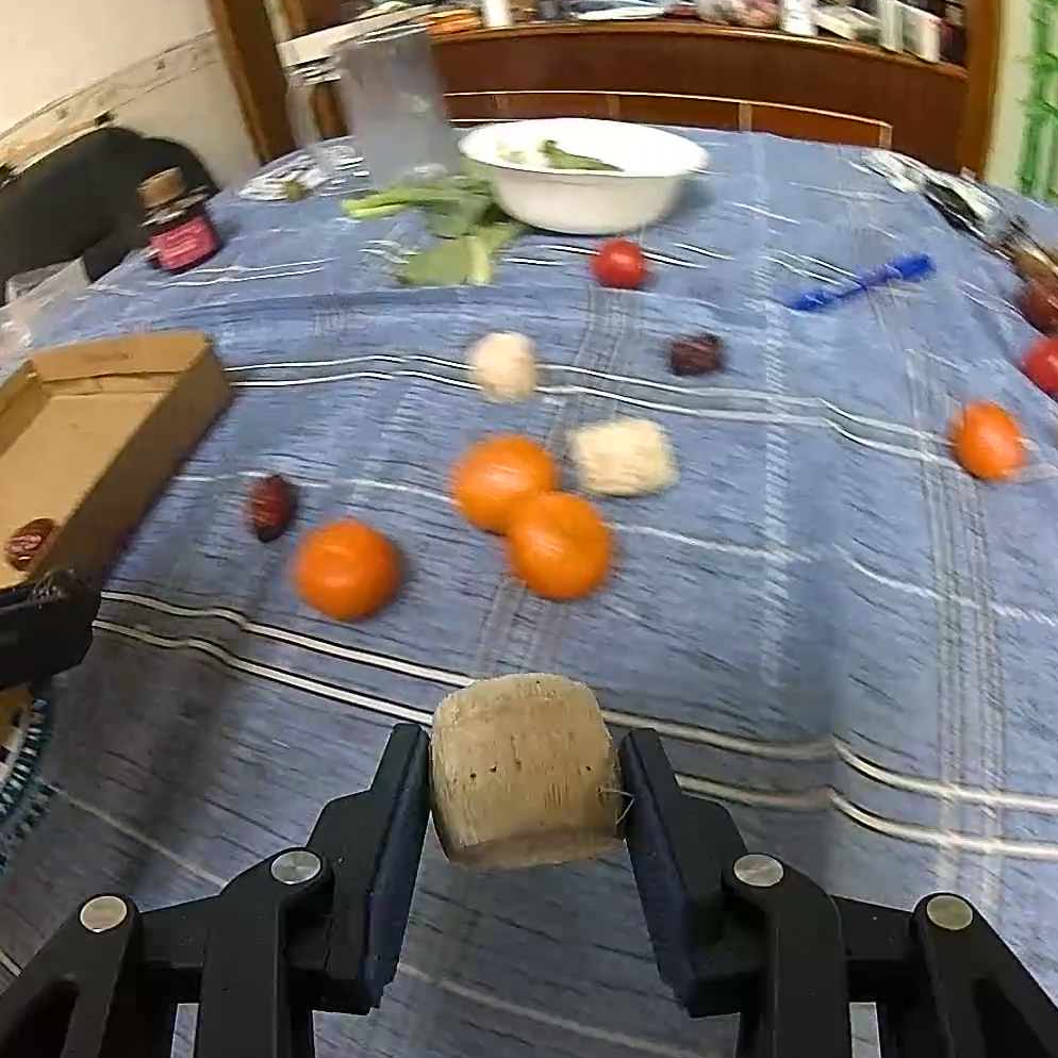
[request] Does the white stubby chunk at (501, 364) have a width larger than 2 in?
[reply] No
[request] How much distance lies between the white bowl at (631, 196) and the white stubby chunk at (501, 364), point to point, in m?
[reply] 0.164 m
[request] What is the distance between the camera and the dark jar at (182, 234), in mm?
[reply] 440 mm
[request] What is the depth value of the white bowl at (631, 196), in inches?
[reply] 13.0 in
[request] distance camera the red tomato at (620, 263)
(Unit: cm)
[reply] 31.1 cm
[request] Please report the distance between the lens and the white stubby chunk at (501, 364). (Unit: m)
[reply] 0.265 m
